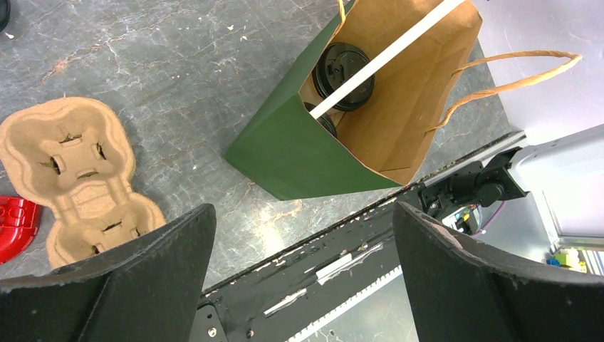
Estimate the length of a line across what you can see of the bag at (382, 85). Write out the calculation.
Physical size ≈ 32.8 cm
Edge pixels: (251, 179), (479, 17)
Apparent size = √((479 - 251)² + (179 - 17)²) = 280 px
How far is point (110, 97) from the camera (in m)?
0.395
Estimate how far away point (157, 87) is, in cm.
42.2
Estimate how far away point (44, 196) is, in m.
0.299
